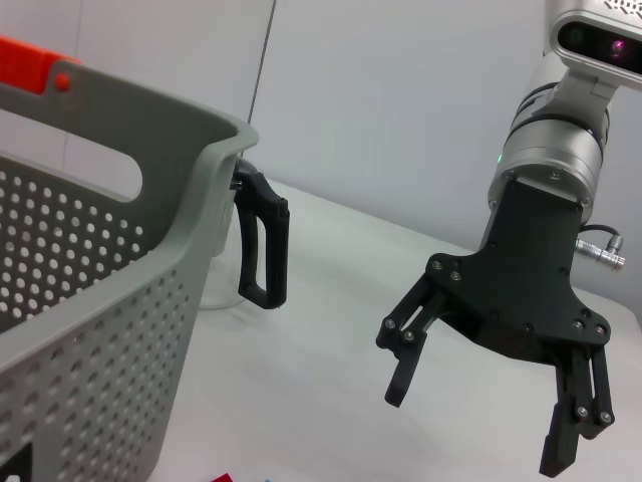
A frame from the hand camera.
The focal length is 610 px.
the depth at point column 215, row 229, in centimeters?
The depth is 27.8cm.

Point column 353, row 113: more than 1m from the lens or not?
nope

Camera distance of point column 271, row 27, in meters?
0.837m from the camera.

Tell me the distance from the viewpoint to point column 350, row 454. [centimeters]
Roughly 39.5cm from the viewpoint.

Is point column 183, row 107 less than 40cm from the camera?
yep

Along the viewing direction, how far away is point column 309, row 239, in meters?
Close to 0.728m.

